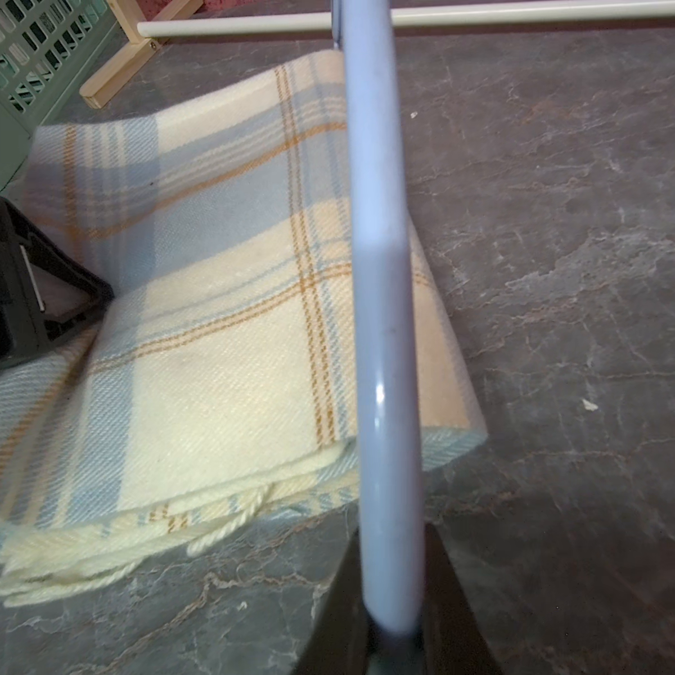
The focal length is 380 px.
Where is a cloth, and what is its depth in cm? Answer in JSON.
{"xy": [166, 432], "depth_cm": 15.6}
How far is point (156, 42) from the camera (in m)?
0.44
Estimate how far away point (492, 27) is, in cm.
36.1
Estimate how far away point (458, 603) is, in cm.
6.9
